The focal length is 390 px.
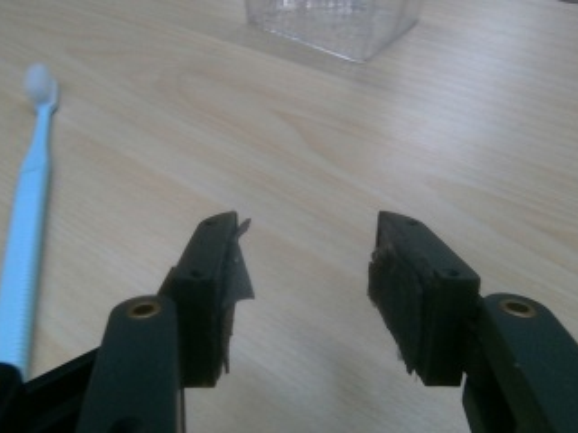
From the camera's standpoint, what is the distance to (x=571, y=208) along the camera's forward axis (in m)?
0.172

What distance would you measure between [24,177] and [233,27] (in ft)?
0.561

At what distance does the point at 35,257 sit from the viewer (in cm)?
15.0

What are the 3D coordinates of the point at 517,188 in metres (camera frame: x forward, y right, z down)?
(0.179, 0.102, -0.013)

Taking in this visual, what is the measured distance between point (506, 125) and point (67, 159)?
223 millimetres

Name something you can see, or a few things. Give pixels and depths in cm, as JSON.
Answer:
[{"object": "toothbrush", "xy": [26, 224], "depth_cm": 15.8}]

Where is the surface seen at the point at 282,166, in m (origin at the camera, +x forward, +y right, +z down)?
(0.187, -0.003, -0.024)

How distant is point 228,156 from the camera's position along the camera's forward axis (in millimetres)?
191

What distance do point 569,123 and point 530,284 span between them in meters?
0.109

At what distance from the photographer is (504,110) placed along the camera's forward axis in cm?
21.5

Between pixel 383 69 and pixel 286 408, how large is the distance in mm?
198

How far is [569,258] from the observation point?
157mm

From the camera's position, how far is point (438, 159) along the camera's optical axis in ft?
0.625

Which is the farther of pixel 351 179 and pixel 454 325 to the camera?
pixel 351 179

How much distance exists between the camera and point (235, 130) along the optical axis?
0.666 ft

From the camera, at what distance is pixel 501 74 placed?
235 mm

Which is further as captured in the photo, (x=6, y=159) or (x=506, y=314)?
(x=6, y=159)

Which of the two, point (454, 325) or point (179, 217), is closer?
point (454, 325)
